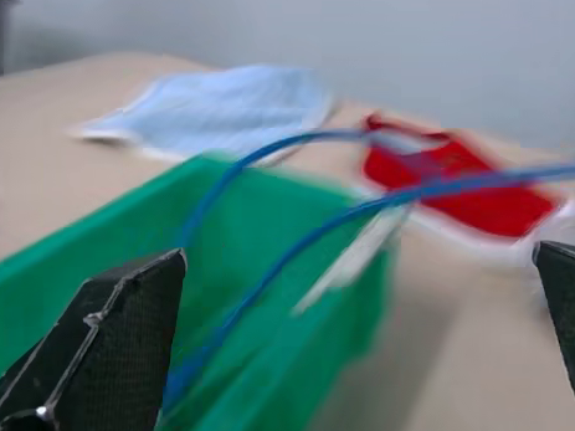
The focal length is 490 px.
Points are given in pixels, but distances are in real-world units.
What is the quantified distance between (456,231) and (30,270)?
0.755ft

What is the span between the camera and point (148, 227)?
0.743 ft

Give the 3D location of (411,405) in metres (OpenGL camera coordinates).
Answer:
(0.055, -0.083, -0.213)

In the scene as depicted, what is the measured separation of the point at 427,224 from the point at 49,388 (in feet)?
0.950

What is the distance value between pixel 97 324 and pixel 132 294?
0.011 metres

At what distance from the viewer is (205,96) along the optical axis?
51.3 cm

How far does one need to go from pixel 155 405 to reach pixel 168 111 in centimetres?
44.4

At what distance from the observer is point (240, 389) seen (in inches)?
5.23

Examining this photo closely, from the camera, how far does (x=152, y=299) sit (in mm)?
85

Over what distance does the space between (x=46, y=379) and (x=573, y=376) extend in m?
0.083

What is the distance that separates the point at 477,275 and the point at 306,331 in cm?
20.1

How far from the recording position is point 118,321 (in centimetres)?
7.2

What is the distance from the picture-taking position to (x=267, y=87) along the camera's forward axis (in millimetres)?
516

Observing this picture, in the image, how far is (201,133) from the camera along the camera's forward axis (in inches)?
18.74

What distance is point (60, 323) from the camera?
6.8 centimetres

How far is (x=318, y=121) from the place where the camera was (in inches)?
19.42

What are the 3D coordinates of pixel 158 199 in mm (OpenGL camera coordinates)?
(-59, 8, -229)

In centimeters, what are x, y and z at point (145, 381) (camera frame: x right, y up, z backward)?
(-2.3, -2.7, -8.1)
